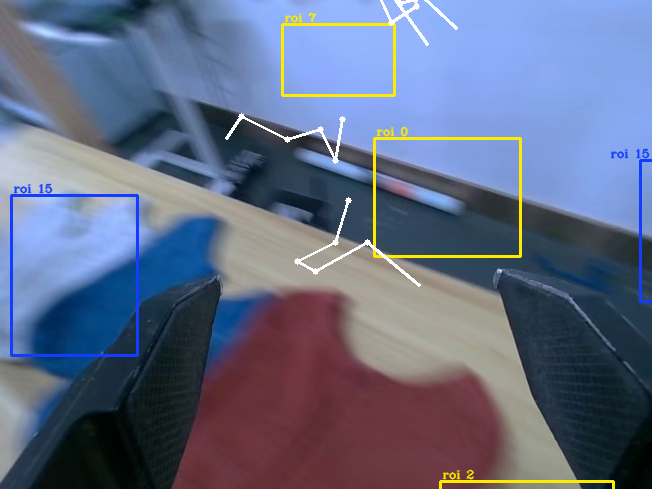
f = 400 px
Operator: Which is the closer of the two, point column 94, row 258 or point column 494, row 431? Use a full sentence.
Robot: The nearer to the camera, of point column 94, row 258 and point column 494, row 431, is point column 494, row 431.
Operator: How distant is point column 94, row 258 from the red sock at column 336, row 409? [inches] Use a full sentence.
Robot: The red sock at column 336, row 409 and point column 94, row 258 sit about 10.2 inches from each other.
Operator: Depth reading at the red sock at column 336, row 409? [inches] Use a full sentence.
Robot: The distance between the camera and the red sock at column 336, row 409 comes out to 8.7 inches.
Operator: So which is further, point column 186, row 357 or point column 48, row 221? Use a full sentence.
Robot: Out of point column 186, row 357 and point column 48, row 221, the one further from the camera is point column 48, row 221.
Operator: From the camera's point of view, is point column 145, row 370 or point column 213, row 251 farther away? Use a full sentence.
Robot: Of point column 213, row 251 and point column 145, row 370, the one sitting further away is point column 213, row 251.
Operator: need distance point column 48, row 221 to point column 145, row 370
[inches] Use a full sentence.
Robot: Between point column 48, row 221 and point column 145, row 370, the distance is 16.0 inches.
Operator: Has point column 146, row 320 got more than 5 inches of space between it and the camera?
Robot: No.
